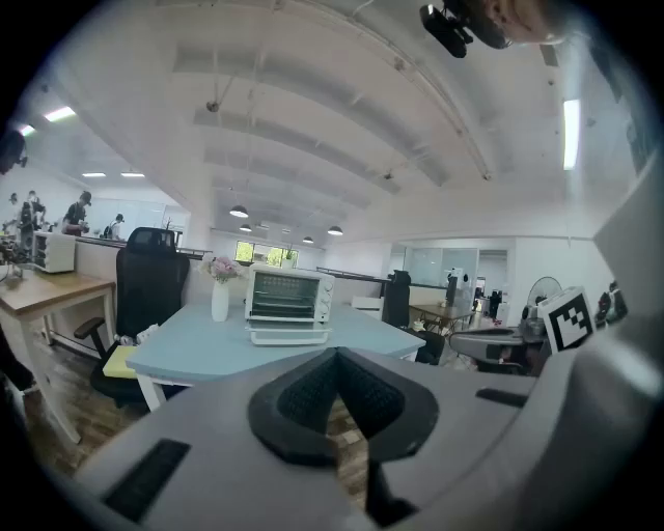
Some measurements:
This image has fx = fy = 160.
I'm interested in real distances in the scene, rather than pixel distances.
The straight-line distance between the point at (335, 127) and the point at (443, 196) is 2.87 meters.
The real-world distance between the point at (294, 166) and the point at (343, 289) is approximately 3.72 meters.
The camera's distance to the point at (375, 185) comes out to 3.89 meters.
Behind the point at (314, 346), at a greater camera distance, sits the point at (294, 166), by 2.99 meters.
The distance of the point at (375, 185) from the point at (460, 184) is about 2.14 meters.
Along the camera's viewing axis, the point at (443, 196) is 3.13 meters out.
The camera's distance to the point at (460, 184) comes out to 2.79 meters.
